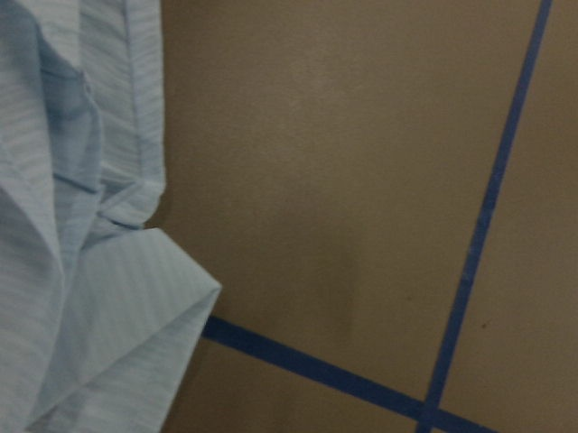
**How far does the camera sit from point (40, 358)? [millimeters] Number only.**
156

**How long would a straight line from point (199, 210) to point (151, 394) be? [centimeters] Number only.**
7.9

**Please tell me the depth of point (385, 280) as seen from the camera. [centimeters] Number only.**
22.1

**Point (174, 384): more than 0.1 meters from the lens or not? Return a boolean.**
true

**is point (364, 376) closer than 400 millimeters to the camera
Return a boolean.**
true

